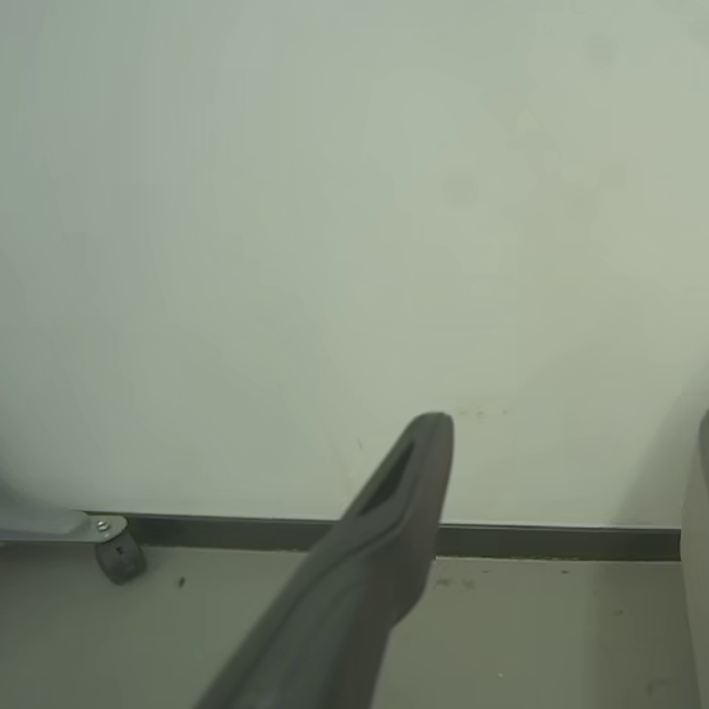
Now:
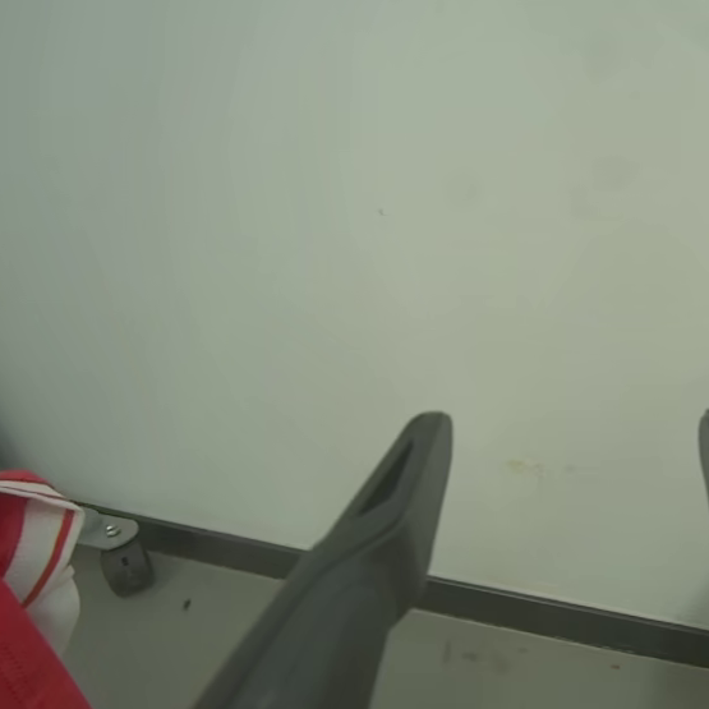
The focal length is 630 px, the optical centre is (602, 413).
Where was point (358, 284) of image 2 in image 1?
[315, 274]
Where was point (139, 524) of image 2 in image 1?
[127, 519]
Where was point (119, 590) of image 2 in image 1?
[115, 578]
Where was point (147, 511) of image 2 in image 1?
[133, 508]
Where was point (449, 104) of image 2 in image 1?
[378, 124]
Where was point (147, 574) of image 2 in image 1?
[140, 561]
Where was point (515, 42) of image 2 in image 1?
[426, 74]
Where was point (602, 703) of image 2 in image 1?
[556, 599]
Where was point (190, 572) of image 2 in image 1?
[182, 556]
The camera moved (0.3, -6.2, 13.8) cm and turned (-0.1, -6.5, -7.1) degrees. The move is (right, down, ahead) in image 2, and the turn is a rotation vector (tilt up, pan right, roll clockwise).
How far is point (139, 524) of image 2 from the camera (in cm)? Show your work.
In image 1: (127, 519)
Lens distortion: too large to triangulate
Depth ≈ 69.7 cm
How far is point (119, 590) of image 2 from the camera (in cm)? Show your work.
In image 1: (115, 578)
Lens distortion: too large to triangulate
Depth ≈ 65.8 cm
